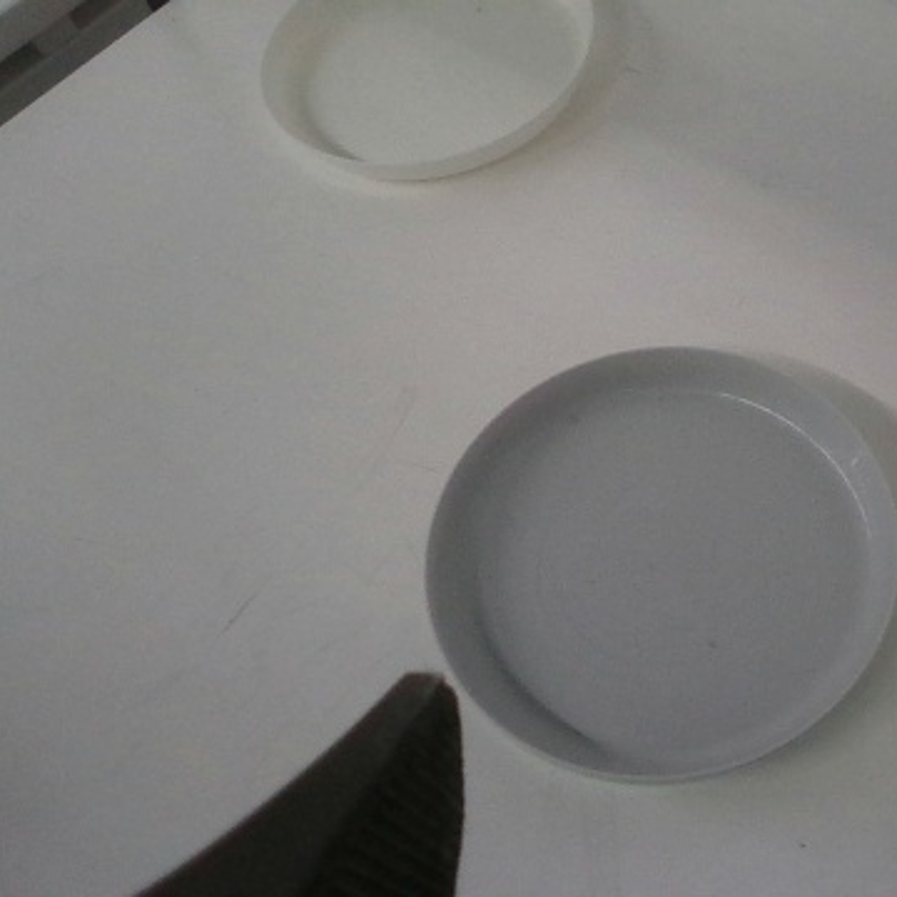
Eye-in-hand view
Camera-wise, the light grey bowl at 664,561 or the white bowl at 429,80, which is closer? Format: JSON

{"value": "light grey bowl"}

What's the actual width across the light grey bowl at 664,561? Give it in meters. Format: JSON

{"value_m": 0.183}

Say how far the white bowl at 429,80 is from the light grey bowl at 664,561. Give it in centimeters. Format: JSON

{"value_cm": 32.7}

